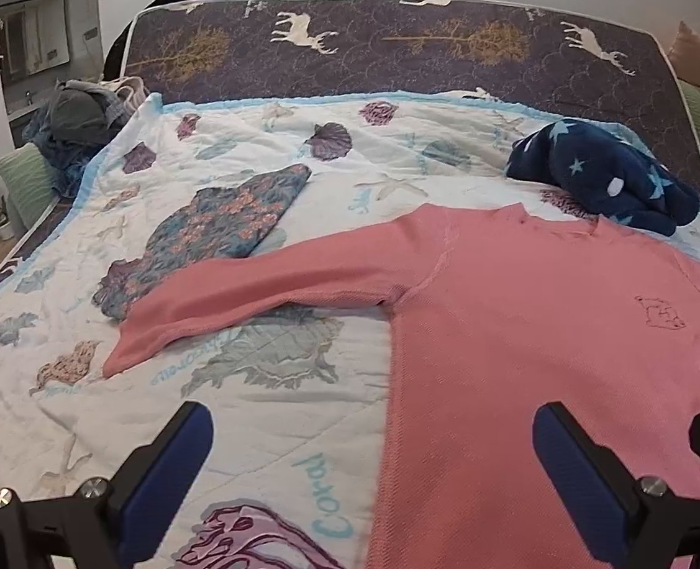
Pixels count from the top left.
- direct distance the folded garment at 212,223–the bed quilt at 275,403 (centimetres): 36.8
- the bed quilt at 275,403 distance to camera (centimetres): 23.9
- distance from camera to the folded garment at 212,223 (centimetres): 53.1
- point 205,60–point 672,338 distance (centimetres): 134.2
